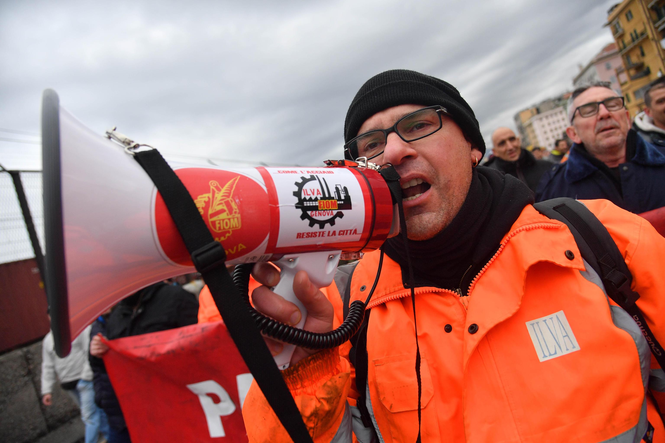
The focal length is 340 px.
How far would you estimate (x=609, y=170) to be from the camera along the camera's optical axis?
2654mm

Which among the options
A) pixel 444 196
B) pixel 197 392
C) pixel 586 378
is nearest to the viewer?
pixel 586 378

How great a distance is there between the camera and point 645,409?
1.25 meters

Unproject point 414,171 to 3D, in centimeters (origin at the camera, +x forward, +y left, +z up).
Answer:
(160, -39, 24)

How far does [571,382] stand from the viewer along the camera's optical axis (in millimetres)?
1170

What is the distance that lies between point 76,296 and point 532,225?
162 cm

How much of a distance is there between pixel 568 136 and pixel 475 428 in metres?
2.91

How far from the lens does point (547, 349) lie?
1.25 meters

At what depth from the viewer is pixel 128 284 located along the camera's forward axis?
0.96m

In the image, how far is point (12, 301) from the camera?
242 inches

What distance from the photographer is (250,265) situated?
4.27 feet

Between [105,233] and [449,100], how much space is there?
1681 mm

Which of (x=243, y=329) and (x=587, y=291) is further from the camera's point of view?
(x=587, y=291)

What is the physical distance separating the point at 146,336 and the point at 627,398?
3042mm

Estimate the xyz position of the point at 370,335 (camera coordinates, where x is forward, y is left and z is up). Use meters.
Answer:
(1.54, -0.17, -0.52)

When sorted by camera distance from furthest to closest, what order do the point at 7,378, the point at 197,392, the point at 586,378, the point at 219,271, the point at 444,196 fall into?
the point at 7,378 → the point at 197,392 → the point at 444,196 → the point at 586,378 → the point at 219,271

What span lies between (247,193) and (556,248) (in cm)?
122

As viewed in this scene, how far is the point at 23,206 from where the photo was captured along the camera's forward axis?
175 inches

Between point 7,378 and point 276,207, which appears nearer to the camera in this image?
point 276,207

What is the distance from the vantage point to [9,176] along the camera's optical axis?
4.59m

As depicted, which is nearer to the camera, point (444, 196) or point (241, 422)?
point (444, 196)

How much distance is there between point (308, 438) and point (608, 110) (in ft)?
10.6

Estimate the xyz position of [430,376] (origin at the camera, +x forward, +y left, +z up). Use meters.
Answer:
(1.38, -0.40, -0.64)
